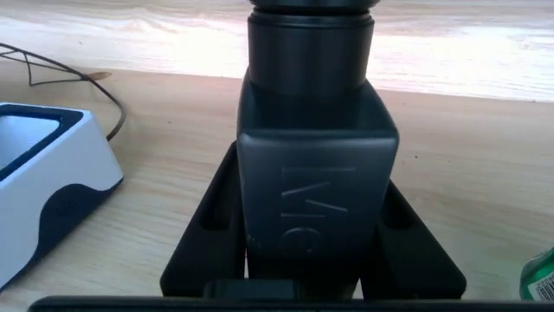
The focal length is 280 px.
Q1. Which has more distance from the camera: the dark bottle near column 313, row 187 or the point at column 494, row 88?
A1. The point at column 494, row 88

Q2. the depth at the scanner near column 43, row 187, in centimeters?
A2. 17.2cm

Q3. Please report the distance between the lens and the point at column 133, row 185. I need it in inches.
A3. 9.8in

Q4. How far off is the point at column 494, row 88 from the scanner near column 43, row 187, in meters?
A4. 0.476m

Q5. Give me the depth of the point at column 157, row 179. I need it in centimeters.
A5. 25.3cm

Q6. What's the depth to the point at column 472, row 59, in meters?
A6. 0.348m

